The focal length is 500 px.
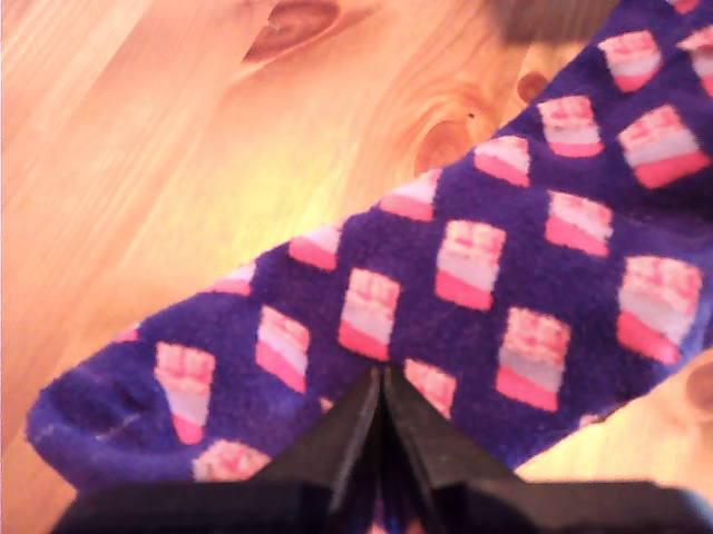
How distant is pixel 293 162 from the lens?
0.164m

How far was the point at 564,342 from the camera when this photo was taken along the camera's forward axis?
117 mm

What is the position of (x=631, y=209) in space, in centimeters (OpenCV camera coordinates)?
(6.6, -1.7, 12.8)

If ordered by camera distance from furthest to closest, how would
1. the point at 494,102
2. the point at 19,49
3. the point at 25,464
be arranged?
the point at 19,49, the point at 494,102, the point at 25,464

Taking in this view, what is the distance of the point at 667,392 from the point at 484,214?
0.220 ft

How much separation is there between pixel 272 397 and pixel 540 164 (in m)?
0.094

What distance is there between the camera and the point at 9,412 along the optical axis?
142 millimetres

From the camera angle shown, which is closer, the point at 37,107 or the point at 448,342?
the point at 448,342

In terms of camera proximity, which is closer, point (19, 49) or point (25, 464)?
point (25, 464)

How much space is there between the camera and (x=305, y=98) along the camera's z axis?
0.173 metres

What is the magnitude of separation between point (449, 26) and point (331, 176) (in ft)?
0.236

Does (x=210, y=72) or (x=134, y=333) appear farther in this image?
(x=210, y=72)

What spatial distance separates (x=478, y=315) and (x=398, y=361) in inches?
0.89

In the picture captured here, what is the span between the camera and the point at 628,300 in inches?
4.49

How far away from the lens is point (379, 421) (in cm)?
11.5

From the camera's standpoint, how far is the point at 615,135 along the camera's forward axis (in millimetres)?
139

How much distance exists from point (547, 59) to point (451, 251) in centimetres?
9.0

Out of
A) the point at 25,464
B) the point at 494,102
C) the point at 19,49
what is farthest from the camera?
the point at 19,49

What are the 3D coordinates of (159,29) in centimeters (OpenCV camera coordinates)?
(-7.8, -9.2, 18.8)

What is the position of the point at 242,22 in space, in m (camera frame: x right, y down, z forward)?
(-0.047, -0.094, 0.187)

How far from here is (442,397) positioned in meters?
0.120

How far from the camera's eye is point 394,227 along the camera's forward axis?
0.133 metres

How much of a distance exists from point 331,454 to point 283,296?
2.09 inches
